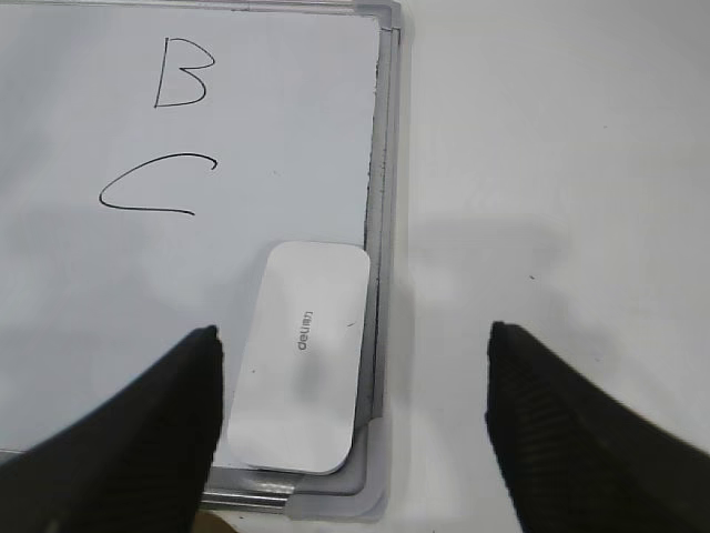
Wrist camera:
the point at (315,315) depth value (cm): 29.5
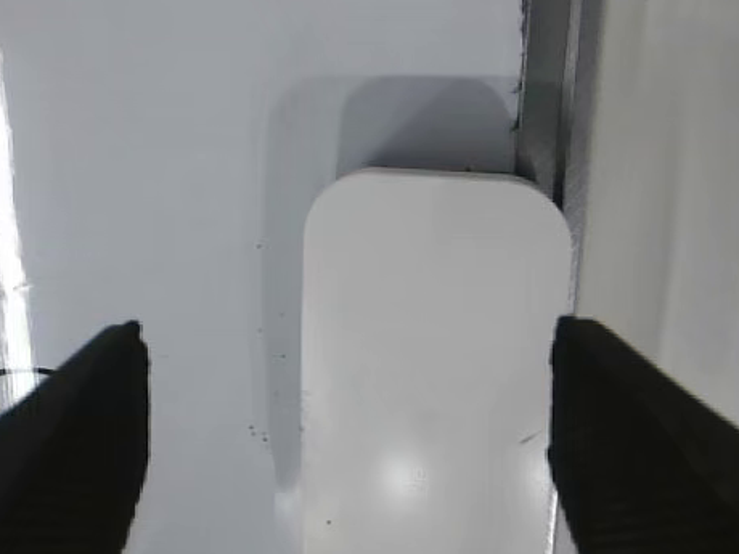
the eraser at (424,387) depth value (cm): 19.2
